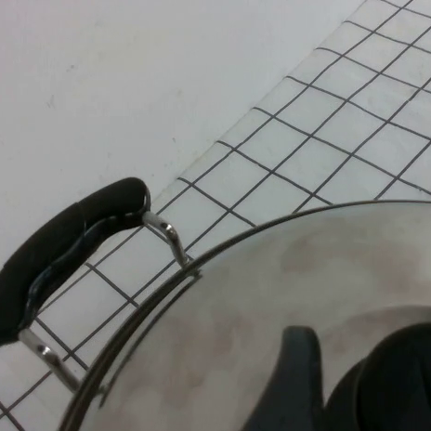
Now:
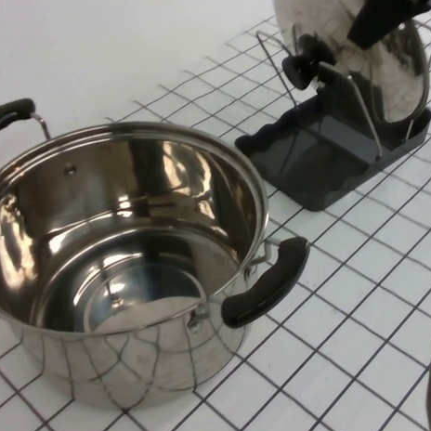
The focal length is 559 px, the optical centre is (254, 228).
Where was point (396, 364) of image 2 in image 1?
out of view
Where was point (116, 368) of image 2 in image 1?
out of view
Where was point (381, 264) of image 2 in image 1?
out of view
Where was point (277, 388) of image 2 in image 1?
out of view
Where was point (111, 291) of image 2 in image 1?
out of view
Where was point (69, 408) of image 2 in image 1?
out of view
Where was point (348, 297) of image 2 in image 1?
out of view
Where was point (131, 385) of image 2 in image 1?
out of view
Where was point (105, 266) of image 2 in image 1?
out of view
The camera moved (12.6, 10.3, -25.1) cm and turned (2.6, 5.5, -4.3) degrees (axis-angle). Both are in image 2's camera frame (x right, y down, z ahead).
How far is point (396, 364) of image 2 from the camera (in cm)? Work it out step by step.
Same point in image 1: out of view, so can't triangulate
Depth: about 49.3 cm
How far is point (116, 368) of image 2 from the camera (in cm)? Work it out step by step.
Same point in image 1: out of view, so can't triangulate
Depth: about 39.9 cm
